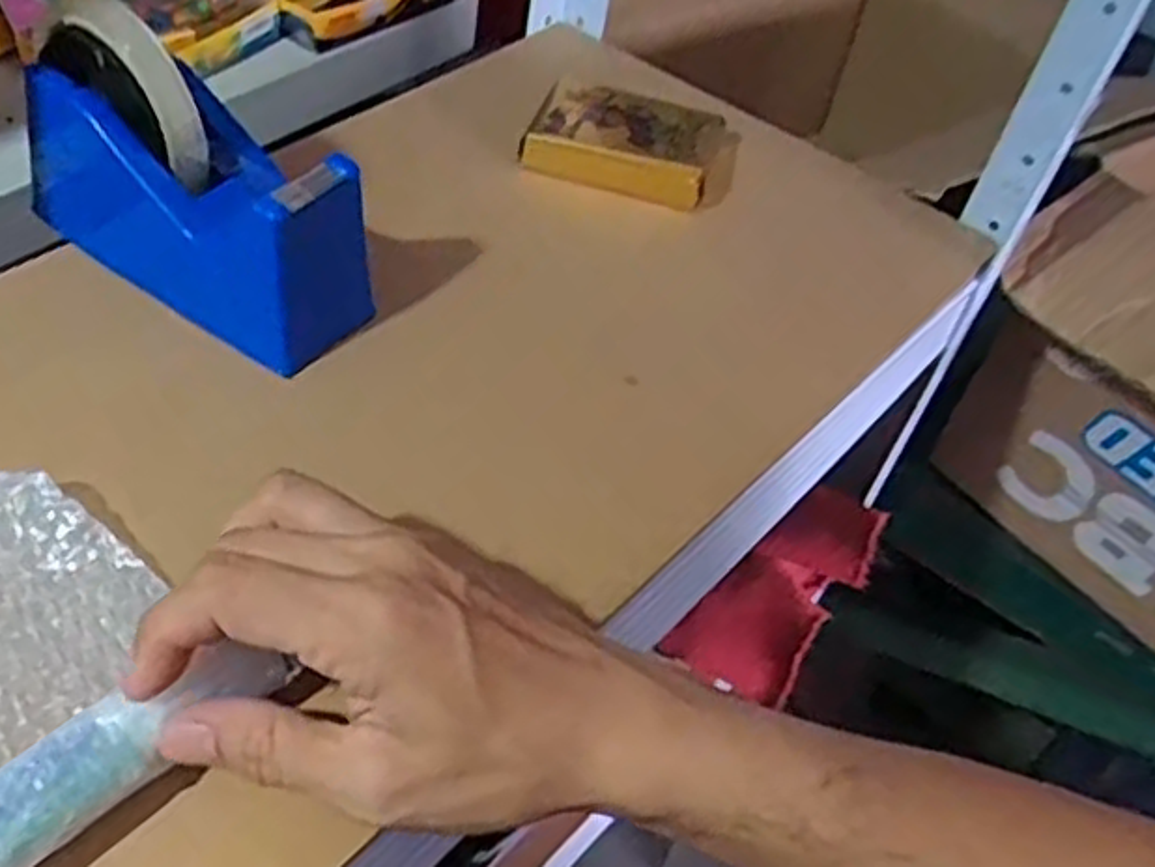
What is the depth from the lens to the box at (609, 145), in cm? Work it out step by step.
Opposite edges: (531, 120), (709, 166)
Real size parallel to the image plane: about 9.5 cm
Size in pixels = sqrt((709 - 531)^2 + (166 - 120)^2) = 184 px
Focal length: about 1100 px
Depth = focal length * real size / size in pixels = 1100 * 9.5 / 184 = 56.8 cm
